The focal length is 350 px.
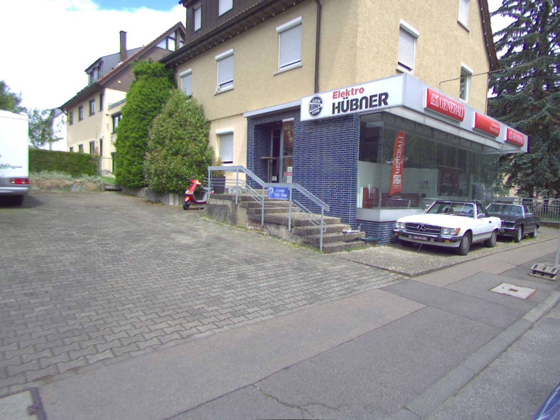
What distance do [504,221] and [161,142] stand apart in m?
13.1

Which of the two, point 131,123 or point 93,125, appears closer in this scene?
point 131,123

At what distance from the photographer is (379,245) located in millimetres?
8896

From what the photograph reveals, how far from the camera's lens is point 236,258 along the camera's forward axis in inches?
262

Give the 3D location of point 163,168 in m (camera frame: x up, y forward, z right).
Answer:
(1.55, 13.63, -4.49)

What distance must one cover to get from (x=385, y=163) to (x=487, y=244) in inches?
141

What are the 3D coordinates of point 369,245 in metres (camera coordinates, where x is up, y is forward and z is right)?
(-0.87, 8.73, 2.28)

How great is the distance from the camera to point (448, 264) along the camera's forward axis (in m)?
7.16

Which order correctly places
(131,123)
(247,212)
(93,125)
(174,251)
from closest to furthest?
(174,251) < (247,212) < (131,123) < (93,125)

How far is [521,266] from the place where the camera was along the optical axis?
7.17m

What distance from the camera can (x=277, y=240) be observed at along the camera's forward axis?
8607 millimetres

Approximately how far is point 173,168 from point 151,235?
19.0ft

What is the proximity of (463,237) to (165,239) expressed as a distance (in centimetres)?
693

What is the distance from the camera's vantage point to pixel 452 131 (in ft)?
38.1

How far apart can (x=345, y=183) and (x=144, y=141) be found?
10157 millimetres

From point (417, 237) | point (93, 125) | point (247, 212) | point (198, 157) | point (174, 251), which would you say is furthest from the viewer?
point (93, 125)

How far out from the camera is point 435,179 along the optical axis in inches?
460

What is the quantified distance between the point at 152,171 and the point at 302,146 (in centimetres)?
662

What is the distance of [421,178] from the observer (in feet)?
38.4

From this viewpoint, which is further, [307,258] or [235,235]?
[235,235]

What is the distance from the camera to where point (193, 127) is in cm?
1412

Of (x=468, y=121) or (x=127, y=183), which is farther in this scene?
(x=127, y=183)

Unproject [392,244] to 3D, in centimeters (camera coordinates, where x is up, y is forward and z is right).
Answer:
(-91, 934, 306)
